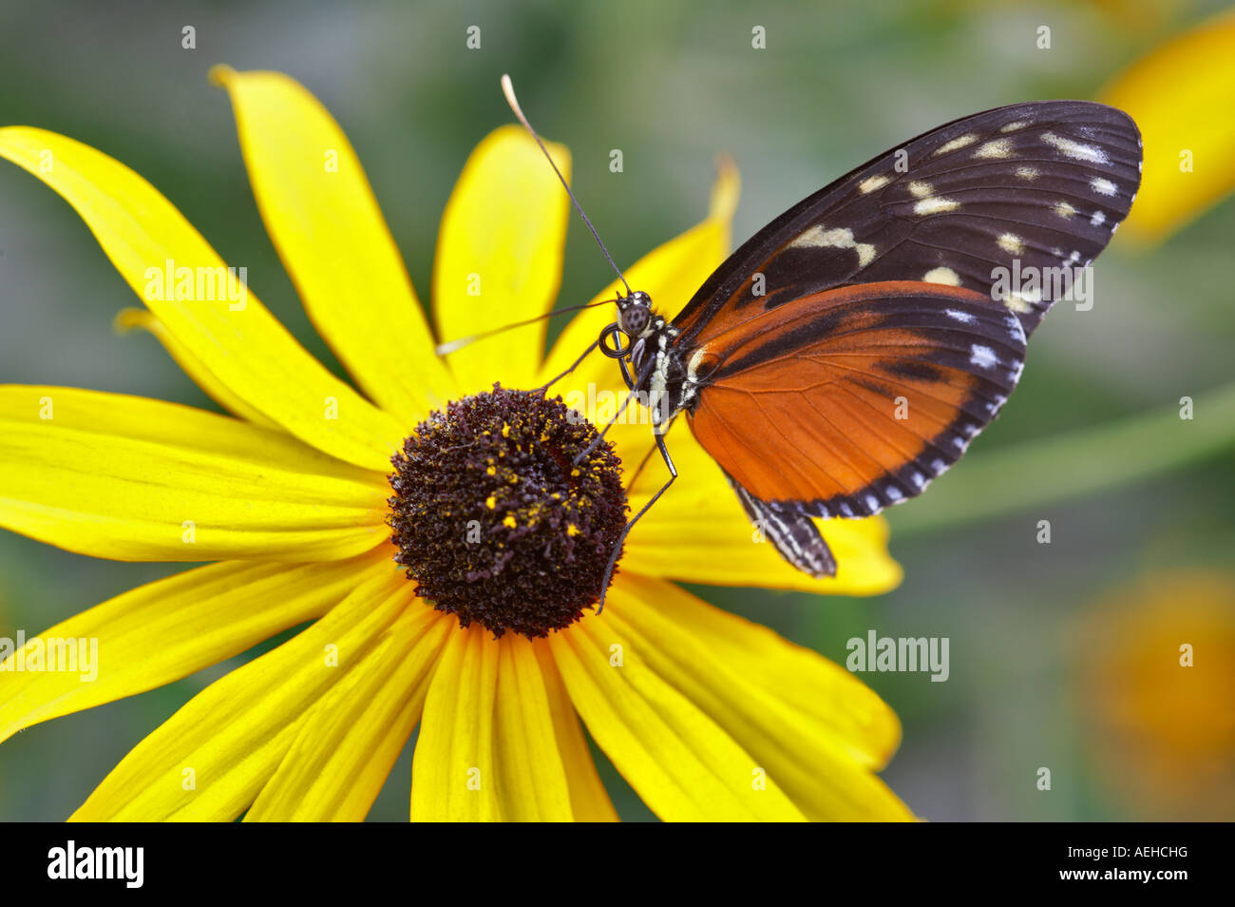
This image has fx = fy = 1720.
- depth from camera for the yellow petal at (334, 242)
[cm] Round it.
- 15 centimeters
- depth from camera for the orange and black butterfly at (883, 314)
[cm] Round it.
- 14 centimeters
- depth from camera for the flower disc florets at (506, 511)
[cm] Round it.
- 13 centimeters
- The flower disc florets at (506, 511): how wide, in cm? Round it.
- 2 centimeters
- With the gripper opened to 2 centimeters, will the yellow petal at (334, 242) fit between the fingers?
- yes
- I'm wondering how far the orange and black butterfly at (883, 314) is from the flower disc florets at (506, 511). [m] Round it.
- 0.04 meters
